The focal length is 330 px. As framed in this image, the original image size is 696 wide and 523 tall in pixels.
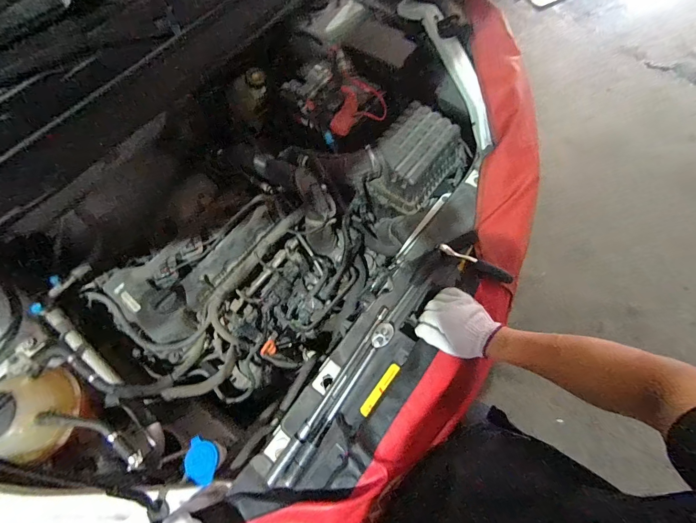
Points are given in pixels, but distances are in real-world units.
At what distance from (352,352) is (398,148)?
0.52 metres

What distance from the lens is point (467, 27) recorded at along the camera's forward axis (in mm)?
830

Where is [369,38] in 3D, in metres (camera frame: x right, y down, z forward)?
(0.060, -0.630, 0.932)

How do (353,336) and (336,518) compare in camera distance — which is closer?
(336,518)

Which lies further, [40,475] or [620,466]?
[620,466]

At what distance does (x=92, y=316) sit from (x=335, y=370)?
68.5 centimetres

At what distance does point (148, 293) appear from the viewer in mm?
746

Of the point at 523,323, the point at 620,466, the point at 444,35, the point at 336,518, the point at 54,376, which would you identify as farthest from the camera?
the point at 523,323

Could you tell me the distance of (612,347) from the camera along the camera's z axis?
16.39 inches

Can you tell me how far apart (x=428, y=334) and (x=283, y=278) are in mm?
376

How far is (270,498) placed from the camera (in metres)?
0.51

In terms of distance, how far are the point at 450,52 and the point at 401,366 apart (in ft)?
2.59

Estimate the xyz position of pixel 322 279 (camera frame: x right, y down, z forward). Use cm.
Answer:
(-6.4, 4.6, 85.0)

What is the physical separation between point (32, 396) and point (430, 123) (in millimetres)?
1011

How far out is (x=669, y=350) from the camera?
5.556 feet

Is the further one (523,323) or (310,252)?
(523,323)

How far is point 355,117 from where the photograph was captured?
0.89 meters

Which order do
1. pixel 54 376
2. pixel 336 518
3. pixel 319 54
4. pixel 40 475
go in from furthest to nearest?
pixel 319 54 → pixel 54 376 → pixel 40 475 → pixel 336 518

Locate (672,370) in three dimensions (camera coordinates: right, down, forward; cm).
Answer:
(34.9, 11.7, 35.5)

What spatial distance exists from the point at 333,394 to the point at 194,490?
25.8cm

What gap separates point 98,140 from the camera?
2.690 ft

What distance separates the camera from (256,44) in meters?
0.88

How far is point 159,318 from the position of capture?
2.360 feet
